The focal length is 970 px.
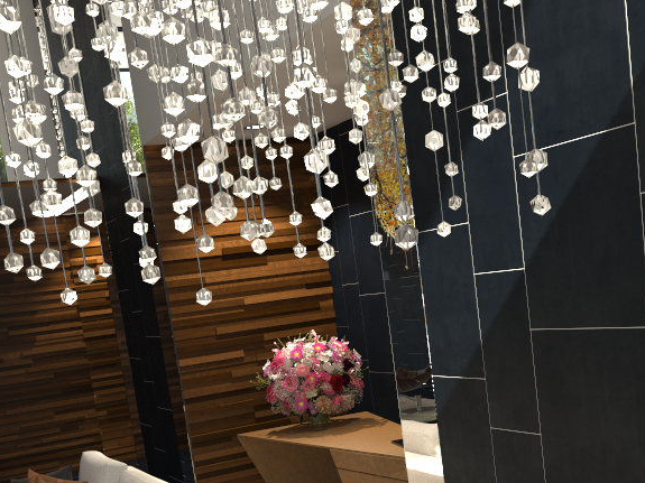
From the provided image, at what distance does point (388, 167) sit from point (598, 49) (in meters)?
1.25

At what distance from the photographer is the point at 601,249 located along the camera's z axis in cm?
287

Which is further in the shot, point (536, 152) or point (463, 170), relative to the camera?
point (463, 170)

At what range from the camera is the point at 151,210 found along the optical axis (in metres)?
7.00

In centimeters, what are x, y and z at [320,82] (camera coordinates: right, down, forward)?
(0, -42, 276)

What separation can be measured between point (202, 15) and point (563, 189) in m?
1.18

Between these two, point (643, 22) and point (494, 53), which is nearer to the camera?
point (643, 22)

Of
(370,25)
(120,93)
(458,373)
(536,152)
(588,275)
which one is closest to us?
(120,93)

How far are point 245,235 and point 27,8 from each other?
6540 mm

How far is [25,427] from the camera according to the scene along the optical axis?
10.5 meters

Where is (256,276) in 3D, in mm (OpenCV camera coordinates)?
(-487, 263, 7249)

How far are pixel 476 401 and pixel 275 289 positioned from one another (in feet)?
12.8

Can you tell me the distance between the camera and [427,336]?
3796mm

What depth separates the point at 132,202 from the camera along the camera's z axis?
197cm

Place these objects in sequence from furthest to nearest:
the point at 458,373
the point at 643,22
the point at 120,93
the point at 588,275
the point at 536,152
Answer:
the point at 458,373, the point at 588,275, the point at 643,22, the point at 536,152, the point at 120,93

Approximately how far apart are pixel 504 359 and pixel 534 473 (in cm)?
41

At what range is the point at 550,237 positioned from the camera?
121 inches

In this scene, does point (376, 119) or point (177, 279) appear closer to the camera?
point (376, 119)

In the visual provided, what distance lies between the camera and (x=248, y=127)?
685 centimetres

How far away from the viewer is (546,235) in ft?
10.1

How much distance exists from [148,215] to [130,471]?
239 cm

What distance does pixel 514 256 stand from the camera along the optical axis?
325 centimetres

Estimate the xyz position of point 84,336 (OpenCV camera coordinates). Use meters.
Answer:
(-2.65, 1.07, 10.91)
